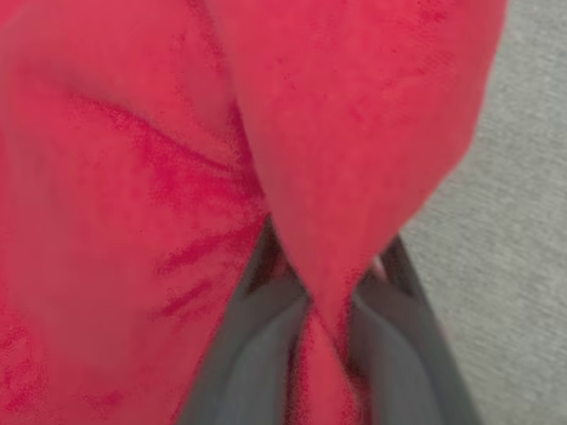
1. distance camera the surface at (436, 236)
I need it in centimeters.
Maybe 17.4 cm.
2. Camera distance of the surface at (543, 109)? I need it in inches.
I'd estimate 7.3 in.
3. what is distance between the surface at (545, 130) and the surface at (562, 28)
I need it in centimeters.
Around 4.1 cm, point to point.
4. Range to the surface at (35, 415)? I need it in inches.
The surface at (35, 415) sits about 5.6 in away.
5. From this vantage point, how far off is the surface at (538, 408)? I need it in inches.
Looks like 6.4 in.
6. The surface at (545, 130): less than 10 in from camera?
Yes
